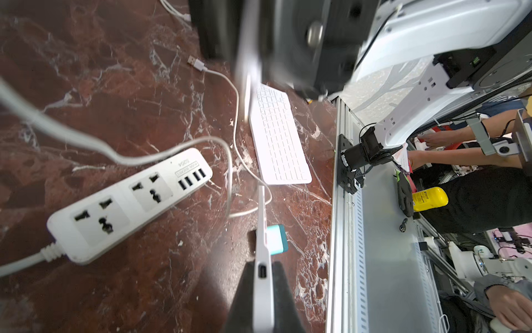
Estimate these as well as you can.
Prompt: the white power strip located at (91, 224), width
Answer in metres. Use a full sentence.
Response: A gripper closing on the white power strip located at (91, 224) needs an opening of about 0.050 m.

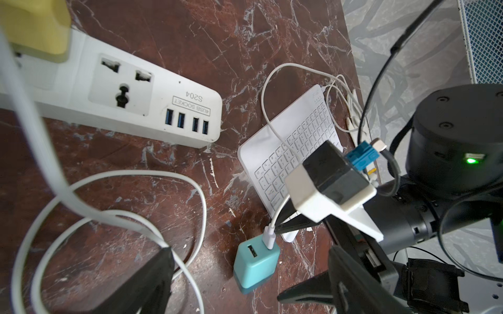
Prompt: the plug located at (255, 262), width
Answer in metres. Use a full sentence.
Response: A gripper closing on the plug located at (255, 262) needs an opening of about 0.053 m.

